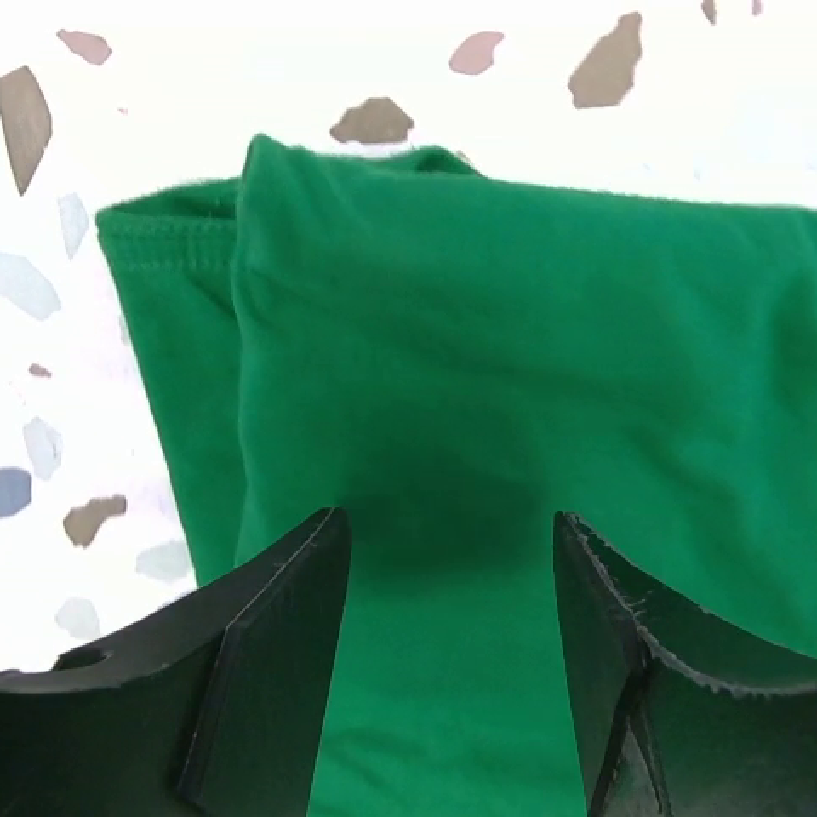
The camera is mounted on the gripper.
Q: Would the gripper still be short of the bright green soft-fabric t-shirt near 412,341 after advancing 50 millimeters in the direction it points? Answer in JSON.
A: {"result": false}
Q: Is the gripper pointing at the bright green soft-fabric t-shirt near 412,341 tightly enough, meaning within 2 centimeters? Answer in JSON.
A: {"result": false}
